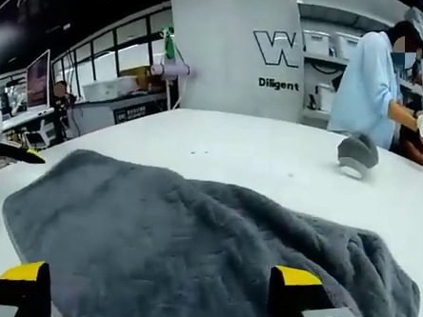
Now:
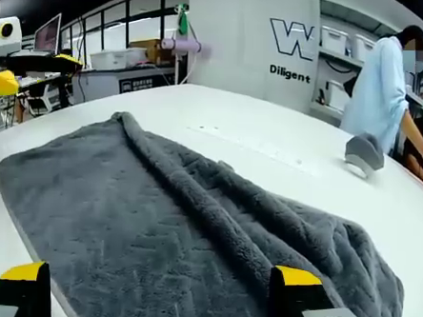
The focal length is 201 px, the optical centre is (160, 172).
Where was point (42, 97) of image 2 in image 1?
[39, 131]
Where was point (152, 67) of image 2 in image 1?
[144, 94]
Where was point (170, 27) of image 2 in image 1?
[158, 51]
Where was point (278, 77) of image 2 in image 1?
[268, 89]
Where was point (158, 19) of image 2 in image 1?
[146, 45]
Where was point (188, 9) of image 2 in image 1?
[173, 33]
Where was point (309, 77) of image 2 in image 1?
[297, 84]
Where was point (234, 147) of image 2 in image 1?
[227, 169]
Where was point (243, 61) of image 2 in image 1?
[232, 78]
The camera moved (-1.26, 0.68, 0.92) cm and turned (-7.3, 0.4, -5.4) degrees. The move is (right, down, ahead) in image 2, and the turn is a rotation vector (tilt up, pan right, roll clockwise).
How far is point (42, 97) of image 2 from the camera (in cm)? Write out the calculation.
Same point in image 1: (39, 131)
Lens distortion: too large to triangulate
Depth: about 203.8 cm
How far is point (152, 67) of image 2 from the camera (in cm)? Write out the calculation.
Same point in image 1: (144, 94)
Lens distortion: too large to triangulate
Depth: about 220.4 cm
